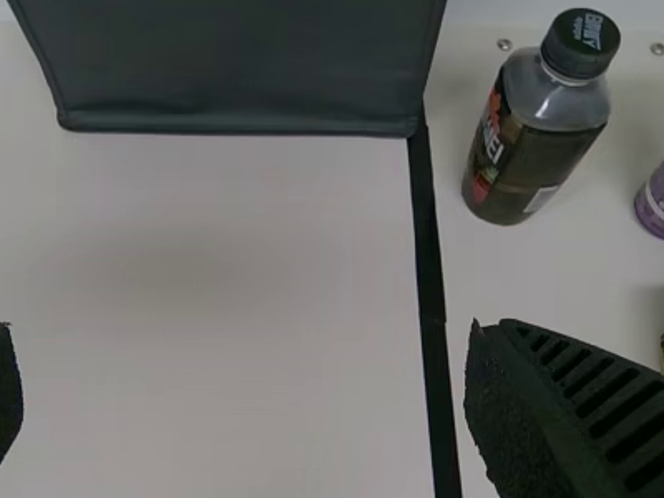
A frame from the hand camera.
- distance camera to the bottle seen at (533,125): 418 millimeters
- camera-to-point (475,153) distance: 488 millimeters
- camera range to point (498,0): 606 millimeters
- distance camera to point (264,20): 456 millimeters
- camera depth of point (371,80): 511 millimeters
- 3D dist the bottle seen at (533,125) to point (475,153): 74 millimeters
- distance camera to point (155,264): 484 millimeters
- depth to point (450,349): 470 millimeters
